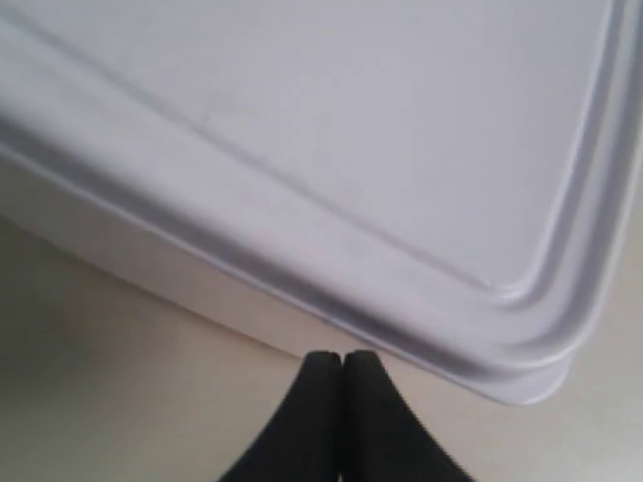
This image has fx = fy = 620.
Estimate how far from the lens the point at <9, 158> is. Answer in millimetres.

132mm

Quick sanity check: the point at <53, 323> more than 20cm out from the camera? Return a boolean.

false

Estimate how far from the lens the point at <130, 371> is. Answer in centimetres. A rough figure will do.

14cm

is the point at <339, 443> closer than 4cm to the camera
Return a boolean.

false

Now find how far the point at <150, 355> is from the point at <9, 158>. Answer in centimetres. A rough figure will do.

5cm

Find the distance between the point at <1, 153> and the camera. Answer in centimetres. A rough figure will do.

13cm

